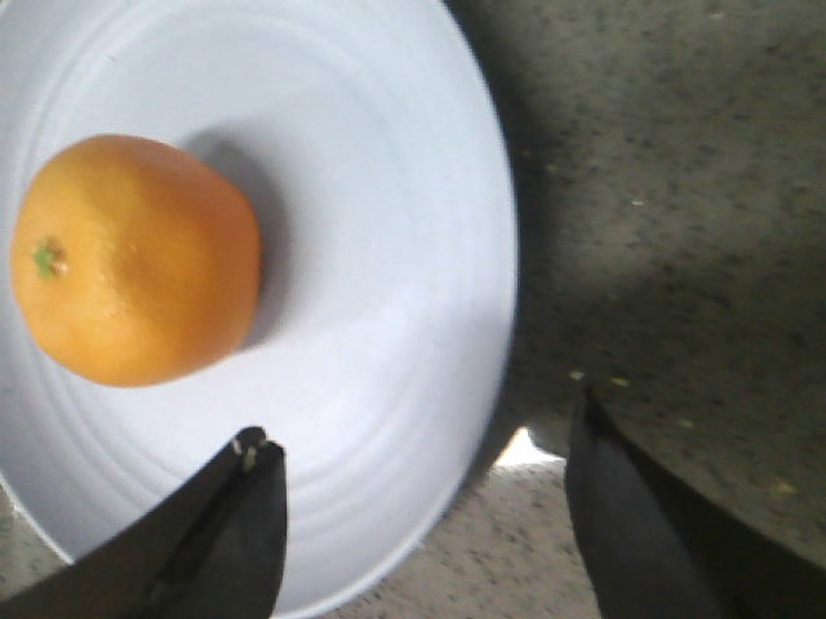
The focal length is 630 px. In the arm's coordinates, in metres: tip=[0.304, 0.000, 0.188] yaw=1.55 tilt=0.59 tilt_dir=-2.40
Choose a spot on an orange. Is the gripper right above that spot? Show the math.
Orange: pixel (136, 244)
Going straight down, the gripper lands at: (533, 415)
Error right in the image: about -0.090 m
Error up in the image: about 0.051 m
Image right, in the arm's axes = (cos(yaw), sin(yaw)) = (cos(1.55), sin(1.55)) = (0.021, 1.000)
Image up, in the arm's axes = (-sin(yaw), cos(yaw)) = (-1.000, 0.021)
Move = error right * image right + error up * image up = -0.090 * (0.021, 1.000) + 0.051 * (-1.000, 0.021) = (-0.053, -0.089) m
New position = tip + move = (0.304, 0.000) + (-0.053, -0.089) = (0.251, -0.089) m
Length of the move = sqrt((-0.053)^2 + (-0.089)^2) = 0.104 m
Lined up (within 0.02 m)? 0.104 >= 0.02, so no
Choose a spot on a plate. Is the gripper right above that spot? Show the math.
Plate: pixel (345, 112)
Going straight down, the gripper lands at: (533, 415)
Error right in the image: about -0.055 m
Error up in the image: about 0.096 m
Image right, in the arm's axes = (cos(yaw), sin(yaw)) = (cos(1.55), sin(1.55)) = (0.021, 1.000)
Image up, in the arm's axes = (-sin(yaw), cos(yaw)) = (-1.000, 0.021)
Move = error right * image right + error up * image up = -0.055 * (0.021, 1.000) + 0.096 * (-1.000, 0.021) = (-0.097, -0.053) m
New position = tip + move = (0.304, 0.000) + (-0.097, -0.053) = (0.207, -0.053) m
Length of the move = sqrt((-0.097)^2 + (-0.053)^2) = 0.111 m
Lined up (within 0.02 m)? 0.111 >= 0.02, so no
